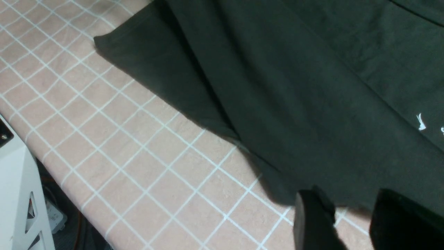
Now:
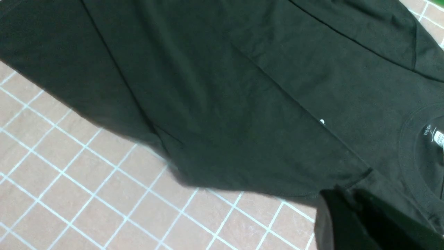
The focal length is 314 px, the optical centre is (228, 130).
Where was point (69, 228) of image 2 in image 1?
[172, 221]
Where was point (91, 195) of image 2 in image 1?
[193, 191]
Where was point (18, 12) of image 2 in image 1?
[139, 30]
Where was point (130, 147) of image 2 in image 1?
[230, 148]
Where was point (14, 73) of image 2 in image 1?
[132, 81]
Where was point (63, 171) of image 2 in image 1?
[170, 167]
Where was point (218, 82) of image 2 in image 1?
[321, 87]
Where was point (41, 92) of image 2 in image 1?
[154, 97]
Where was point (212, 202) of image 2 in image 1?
hidden
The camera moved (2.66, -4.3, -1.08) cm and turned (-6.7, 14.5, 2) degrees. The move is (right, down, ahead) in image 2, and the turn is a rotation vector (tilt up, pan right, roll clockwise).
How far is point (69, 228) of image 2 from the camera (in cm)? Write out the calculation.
Match in image 1: (172, 221)
Lens distortion: small
Corrected for the turn = (172, 221) rotated by (6.7, -14.5, -2) degrees = (90, 191)
Shift in y = 191 - 228 = -37 px
Pixels from centre = 191 - 130 = 61 px
Depth = (focal length * move down - pixels from centre * move ahead) / shift = (314 * (-4.3) - 61 * (-1.08)) / (-37) = (-1350.2 - (-65.88)) / (-37) = -1284.32 / (-37) = 34.7 cm
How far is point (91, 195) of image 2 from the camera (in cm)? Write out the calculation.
Match in image 1: (193, 191)
Lens distortion: small
Corrected for the turn = (193, 191) rotated by (6.7, -14.5, -2) degrees = (111, 159)
Shift in y = 159 - 195 = -36 px
Pixels from centre = 159 - 130 = 29 px
Depth = (focal length * move down - pixels from centre * move ahead) / shift = (314 * (-4.3) - 29 * (-1.08)) / (-36) = (-1350.2 - (-31.32)) / (-36) = -1318.88 / (-36) = 36.6 cm
